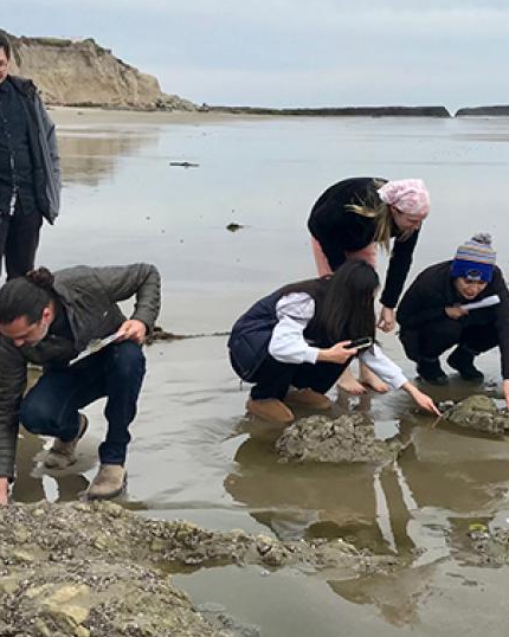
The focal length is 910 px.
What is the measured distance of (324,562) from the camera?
10.3ft

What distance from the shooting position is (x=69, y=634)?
2.50 meters

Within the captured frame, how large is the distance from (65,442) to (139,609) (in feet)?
5.73

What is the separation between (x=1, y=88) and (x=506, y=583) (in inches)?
156

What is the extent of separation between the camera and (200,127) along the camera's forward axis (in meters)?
44.8

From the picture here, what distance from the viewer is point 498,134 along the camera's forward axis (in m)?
46.5

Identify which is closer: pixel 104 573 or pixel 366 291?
pixel 104 573

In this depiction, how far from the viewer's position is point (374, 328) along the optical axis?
14.8 feet

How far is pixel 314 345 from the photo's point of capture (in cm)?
460

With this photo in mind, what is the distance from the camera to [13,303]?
3.42 m

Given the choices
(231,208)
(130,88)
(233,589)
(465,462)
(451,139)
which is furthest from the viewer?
(130,88)

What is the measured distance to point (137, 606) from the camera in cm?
259

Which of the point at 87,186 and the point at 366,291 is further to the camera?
the point at 87,186

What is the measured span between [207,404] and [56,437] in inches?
39.9

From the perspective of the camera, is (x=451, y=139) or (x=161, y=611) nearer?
(x=161, y=611)

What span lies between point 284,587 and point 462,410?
2.03 meters

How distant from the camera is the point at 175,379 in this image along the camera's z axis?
539 centimetres

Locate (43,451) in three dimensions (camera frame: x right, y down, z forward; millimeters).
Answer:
(-1006, 633, 4375)

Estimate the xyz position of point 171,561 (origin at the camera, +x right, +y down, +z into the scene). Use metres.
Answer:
(-0.29, 0.84, 3.19)

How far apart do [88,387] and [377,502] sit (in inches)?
54.4

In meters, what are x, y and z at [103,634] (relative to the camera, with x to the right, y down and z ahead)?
(-0.41, 0.85, 2.49)

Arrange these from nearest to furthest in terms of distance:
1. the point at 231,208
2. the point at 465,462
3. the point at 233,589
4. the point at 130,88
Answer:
the point at 233,589 < the point at 465,462 < the point at 231,208 < the point at 130,88

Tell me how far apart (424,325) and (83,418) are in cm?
212
